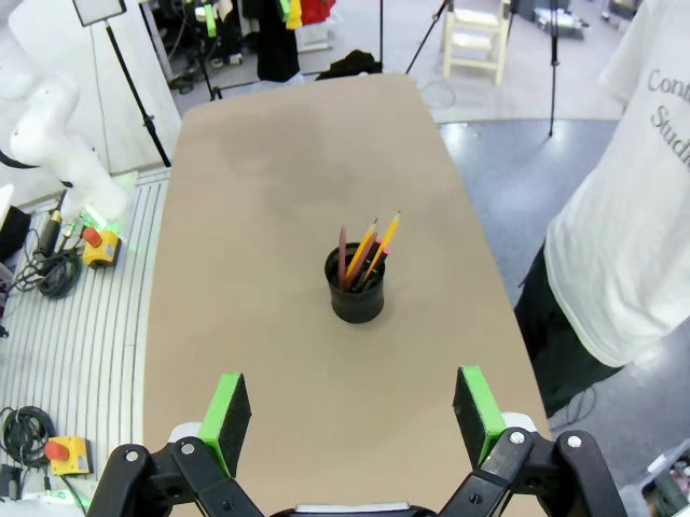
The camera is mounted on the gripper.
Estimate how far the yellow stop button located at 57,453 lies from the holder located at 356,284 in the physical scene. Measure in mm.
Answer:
Around 639mm, point to point.
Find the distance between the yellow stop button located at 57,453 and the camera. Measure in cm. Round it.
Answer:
Depth: 52cm.
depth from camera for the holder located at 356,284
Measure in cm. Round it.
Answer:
It's about 57cm away.
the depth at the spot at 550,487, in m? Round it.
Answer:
Close to 0.08m.
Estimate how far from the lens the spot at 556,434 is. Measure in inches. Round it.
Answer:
Approximately 50in.
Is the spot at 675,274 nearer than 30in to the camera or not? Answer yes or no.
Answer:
Yes
